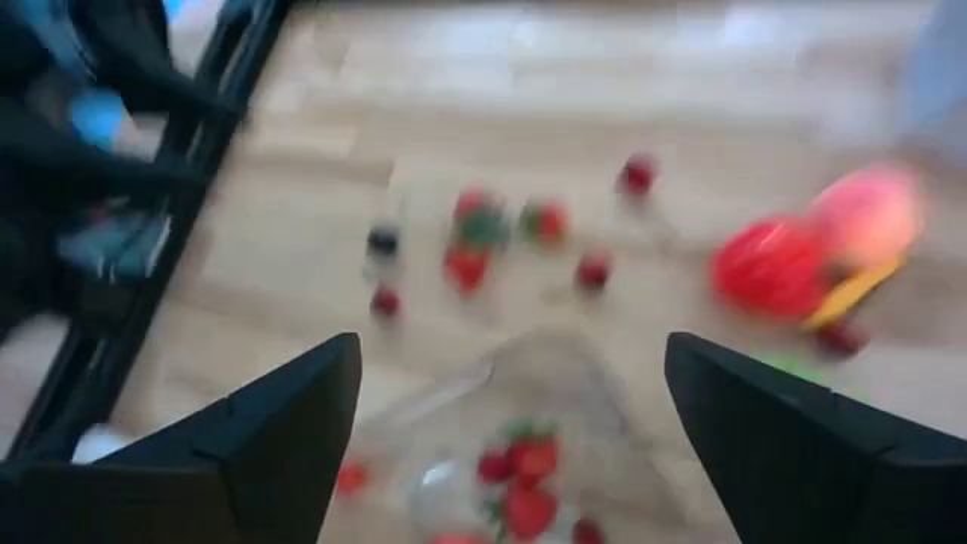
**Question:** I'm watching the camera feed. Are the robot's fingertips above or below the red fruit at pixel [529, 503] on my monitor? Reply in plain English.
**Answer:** The robot's fingertips appear above the red fruit at pixel [529, 503] in the frame.

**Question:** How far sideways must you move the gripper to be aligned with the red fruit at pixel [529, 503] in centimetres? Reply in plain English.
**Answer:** Estimate: 1.8 cm right.

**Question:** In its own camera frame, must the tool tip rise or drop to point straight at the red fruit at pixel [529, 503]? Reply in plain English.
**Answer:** Down, in its own frame.

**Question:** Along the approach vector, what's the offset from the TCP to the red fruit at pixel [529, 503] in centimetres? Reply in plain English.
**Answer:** The red fruit at pixel [529, 503]: 12.5 cm.

